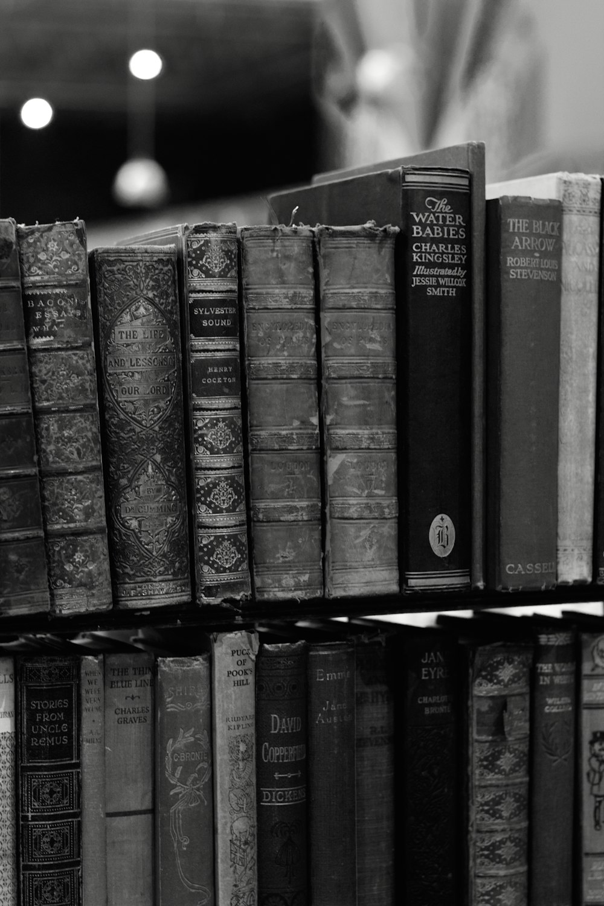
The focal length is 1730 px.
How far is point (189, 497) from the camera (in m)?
0.911
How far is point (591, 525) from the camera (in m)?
0.975
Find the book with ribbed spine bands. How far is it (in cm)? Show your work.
Position in the image: (66, 413)
Edges: (50, 226), (83, 611)
Apparent size = √((83 − 50)² + (611 − 226)²) = 386 px
Actual size ≈ 19.7 cm
Depth = focal length × actual size / apparent size = 1730 × 19.7 / 386 = 88.3 cm
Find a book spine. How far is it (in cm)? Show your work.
Position in the image: (434, 378)
Edges: (434, 171), (434, 588)
Apparent size = 588 − 171 = 417 px
Actual size ≈ 22.6 cm
Depth = focal length × actual size / apparent size = 1730 × 22.6 / 417 = 93.8 cm
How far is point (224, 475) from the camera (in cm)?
90.4
